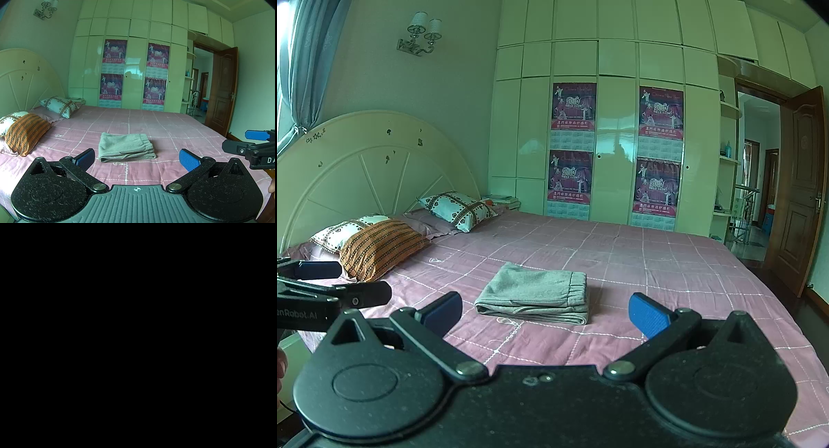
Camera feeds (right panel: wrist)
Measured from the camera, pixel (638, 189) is 197 centimeters away.
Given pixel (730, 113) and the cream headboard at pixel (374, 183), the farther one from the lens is pixel (730, 113).
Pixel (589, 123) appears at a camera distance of 192 centimeters.
